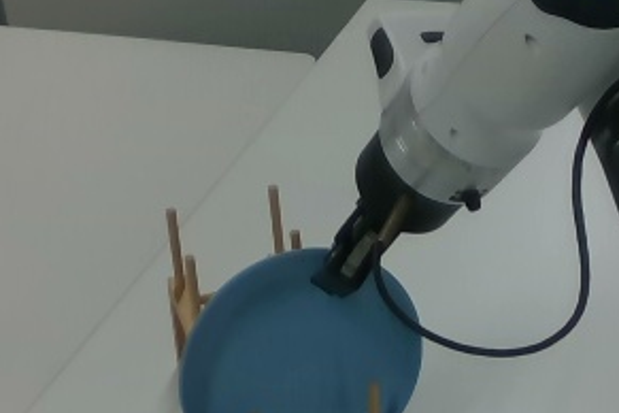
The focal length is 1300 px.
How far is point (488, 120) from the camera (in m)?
0.73
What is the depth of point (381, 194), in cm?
83.0
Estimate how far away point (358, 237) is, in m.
0.87
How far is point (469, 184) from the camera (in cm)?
78.3
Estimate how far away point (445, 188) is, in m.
0.79
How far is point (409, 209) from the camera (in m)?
0.83
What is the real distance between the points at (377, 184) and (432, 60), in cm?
10.3
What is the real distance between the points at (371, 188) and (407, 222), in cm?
3.2
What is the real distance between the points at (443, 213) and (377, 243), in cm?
5.2
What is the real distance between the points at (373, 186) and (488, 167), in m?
0.09
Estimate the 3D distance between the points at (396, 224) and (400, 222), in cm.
0.5
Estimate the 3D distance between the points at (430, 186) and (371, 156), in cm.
5.7
